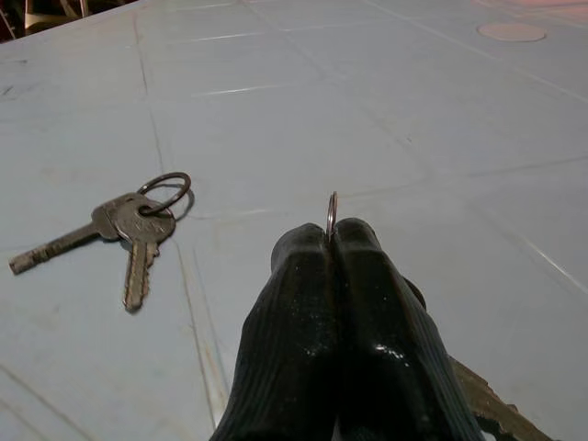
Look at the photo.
Operator: Taking point 473,307 as the closer one, how much farther is point 526,176 (cm)? A rough figure will do. Number only.
Robot: 5
